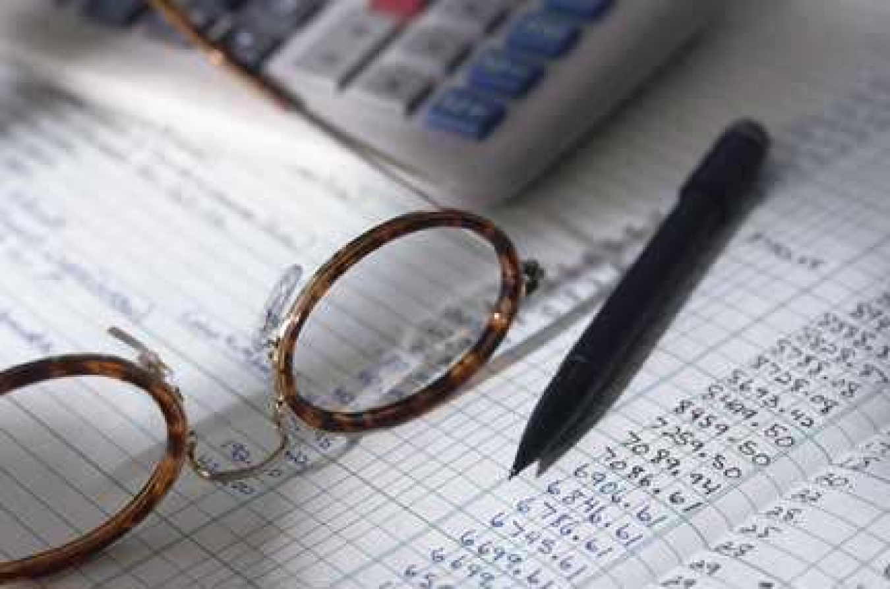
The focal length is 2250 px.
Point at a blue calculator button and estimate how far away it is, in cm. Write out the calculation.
Position in the image: (465, 113)
Endpoints: (428, 111), (503, 116)
Apparent size = √((503 − 428)² + (116 − 111)²) = 75 px
Physical size ≈ 1.5 cm
Distance from the camera = focal length × physical size ÷ apparent size = 2250 × 1.5 ÷ 75 = 45.0 cm
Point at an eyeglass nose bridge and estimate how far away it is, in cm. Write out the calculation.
Position in the image: (247, 469)
Endpoints: (195, 474), (287, 431)
Apparent size = √((287 − 195)² + (474 − 431)²) = 102 px
Physical size ≈ 1.7 cm
Distance from the camera = focal length × physical size ÷ apparent size = 2250 × 1.7 ÷ 102 = 37.5 cm
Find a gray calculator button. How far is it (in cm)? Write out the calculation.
Position in the image: (345, 47)
Endpoints: (302, 73), (391, 18)
Apparent size = √((391 − 302)² + (73 − 18)²) = 105 px
Physical size ≈ 2.2 cm
Distance from the camera = focal length × physical size ÷ apparent size = 2250 × 2.2 ÷ 105 = 47.1 cm
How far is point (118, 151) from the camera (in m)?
0.47
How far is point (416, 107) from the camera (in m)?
0.45
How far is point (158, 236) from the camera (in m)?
0.44
